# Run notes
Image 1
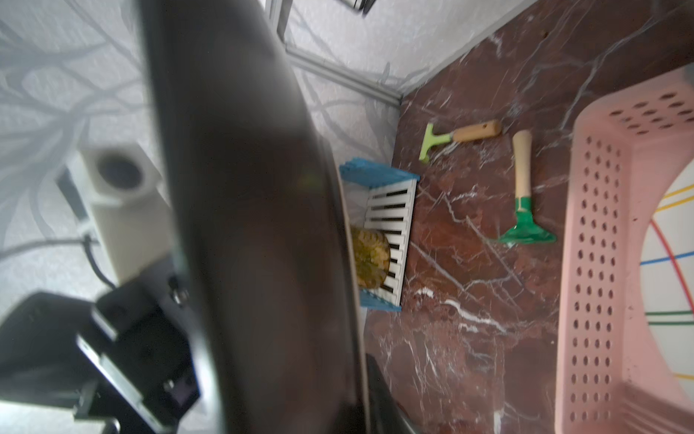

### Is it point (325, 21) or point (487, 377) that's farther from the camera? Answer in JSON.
{"answer": "point (325, 21)"}

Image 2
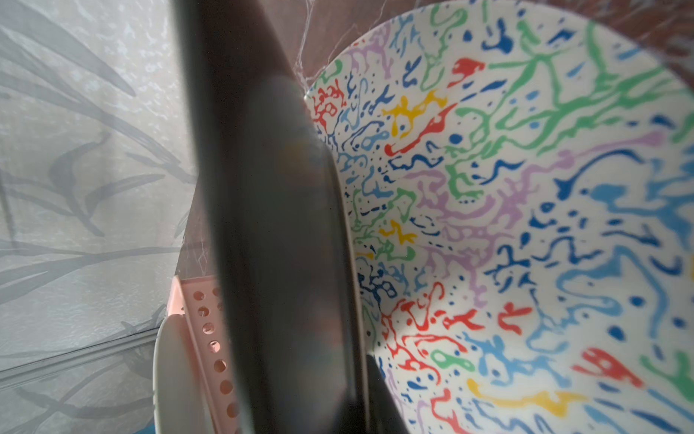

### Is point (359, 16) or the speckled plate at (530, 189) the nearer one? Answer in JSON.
{"answer": "speckled plate at (530, 189)"}

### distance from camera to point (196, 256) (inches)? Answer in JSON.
{"answer_in": 17.0}

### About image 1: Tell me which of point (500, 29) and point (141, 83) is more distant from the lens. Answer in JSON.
{"answer": "point (141, 83)"}

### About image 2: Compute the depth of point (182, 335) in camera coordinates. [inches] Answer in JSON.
{"answer_in": 7.2}

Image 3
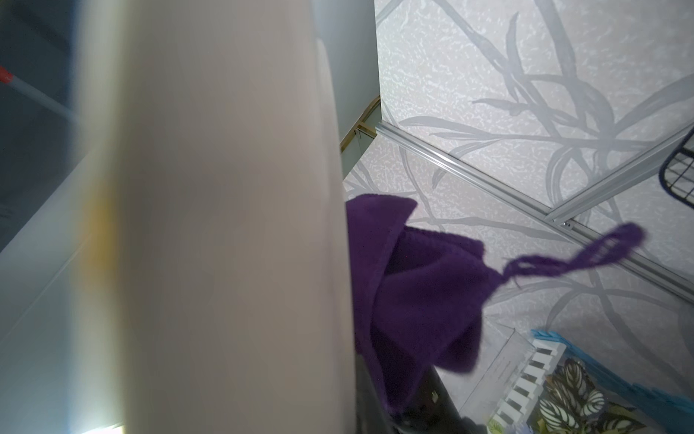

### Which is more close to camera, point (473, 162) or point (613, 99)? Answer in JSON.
{"answer": "point (613, 99)"}

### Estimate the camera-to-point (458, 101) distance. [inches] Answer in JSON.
{"answer_in": 23.7}

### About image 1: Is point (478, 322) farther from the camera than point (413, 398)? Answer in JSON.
{"answer": false}

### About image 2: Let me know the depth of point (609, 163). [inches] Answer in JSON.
{"answer_in": 3.5}

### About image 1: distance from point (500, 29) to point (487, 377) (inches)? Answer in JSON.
{"answer_in": 21.1}

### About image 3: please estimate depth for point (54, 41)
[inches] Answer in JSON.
{"answer_in": 56.6}

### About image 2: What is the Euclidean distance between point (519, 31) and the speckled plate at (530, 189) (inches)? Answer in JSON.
{"answer_in": 2.3}

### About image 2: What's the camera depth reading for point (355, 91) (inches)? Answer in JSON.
{"answer_in": 6.4}

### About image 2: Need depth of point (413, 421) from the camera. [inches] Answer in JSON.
{"answer_in": 5.7}

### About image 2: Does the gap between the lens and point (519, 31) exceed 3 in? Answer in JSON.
{"answer": true}

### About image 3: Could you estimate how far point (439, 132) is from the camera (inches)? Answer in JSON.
{"answer_in": 28.5}

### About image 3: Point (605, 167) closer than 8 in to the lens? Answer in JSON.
{"answer": false}

